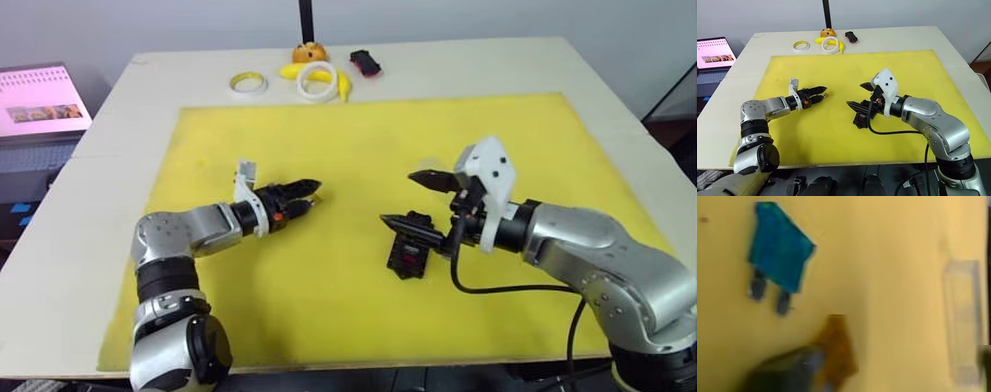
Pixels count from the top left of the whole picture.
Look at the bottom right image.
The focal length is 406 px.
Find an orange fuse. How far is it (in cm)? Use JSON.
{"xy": [836, 353], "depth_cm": 10.8}
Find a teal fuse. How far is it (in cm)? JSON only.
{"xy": [780, 250], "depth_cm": 9.1}
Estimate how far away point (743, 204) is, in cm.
8.2
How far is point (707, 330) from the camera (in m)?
0.073
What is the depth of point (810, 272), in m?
0.106
